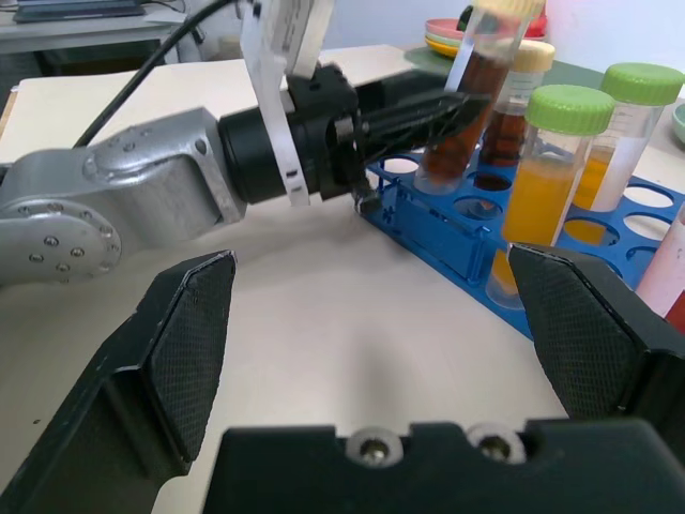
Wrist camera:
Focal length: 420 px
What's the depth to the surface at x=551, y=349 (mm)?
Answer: about 83 mm
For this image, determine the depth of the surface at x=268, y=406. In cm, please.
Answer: about 18 cm
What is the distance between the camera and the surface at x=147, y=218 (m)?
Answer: about 0.20 m
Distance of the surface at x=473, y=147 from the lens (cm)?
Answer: about 24 cm
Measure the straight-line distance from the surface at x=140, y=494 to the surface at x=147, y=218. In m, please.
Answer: about 0.15 m
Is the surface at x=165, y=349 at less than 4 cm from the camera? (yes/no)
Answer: no
